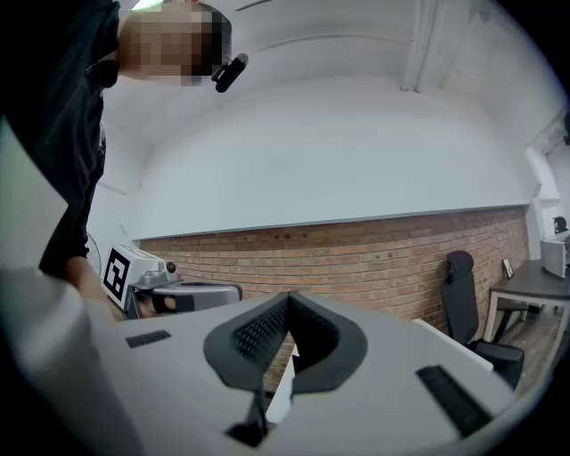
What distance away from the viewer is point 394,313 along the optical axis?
62.1 centimetres

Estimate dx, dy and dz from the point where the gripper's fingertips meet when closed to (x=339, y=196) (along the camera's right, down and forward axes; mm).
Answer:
(312, -228, 624)

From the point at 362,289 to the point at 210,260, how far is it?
1.174 m

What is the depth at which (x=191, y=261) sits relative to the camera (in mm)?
1114

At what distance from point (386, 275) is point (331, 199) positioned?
23.06 inches

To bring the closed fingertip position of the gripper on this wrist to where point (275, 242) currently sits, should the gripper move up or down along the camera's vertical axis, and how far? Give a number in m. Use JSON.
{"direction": "down", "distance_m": 0.058}

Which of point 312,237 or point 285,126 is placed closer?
point 312,237

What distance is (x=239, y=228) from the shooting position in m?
0.861

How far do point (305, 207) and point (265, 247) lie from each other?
0.403 m

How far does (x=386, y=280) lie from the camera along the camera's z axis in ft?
2.247

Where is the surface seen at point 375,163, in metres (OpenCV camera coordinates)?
(0.560, -0.401, 0.711)

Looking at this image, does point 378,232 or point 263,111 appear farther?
point 263,111

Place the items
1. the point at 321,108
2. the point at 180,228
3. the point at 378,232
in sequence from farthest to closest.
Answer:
1. the point at 180,228
2. the point at 321,108
3. the point at 378,232

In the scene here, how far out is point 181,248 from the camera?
3.903 ft

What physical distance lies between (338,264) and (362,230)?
267 millimetres

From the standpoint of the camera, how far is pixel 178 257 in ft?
3.860

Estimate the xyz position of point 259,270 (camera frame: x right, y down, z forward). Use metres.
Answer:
(-0.192, 0.309, 0.917)

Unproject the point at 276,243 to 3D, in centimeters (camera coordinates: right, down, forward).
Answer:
(-7.1, 11.7, 92.5)

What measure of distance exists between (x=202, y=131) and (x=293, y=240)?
1.736 meters

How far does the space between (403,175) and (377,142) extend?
0.299 metres

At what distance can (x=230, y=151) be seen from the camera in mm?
1049

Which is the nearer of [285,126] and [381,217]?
[381,217]

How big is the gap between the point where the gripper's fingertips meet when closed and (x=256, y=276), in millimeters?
888

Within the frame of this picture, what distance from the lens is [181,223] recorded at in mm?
1042

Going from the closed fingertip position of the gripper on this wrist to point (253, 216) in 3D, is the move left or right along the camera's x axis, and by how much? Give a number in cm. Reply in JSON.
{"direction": "left", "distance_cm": 20.7}

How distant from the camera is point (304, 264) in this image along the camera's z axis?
846 millimetres

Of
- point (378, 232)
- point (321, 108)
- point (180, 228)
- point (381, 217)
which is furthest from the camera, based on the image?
point (180, 228)
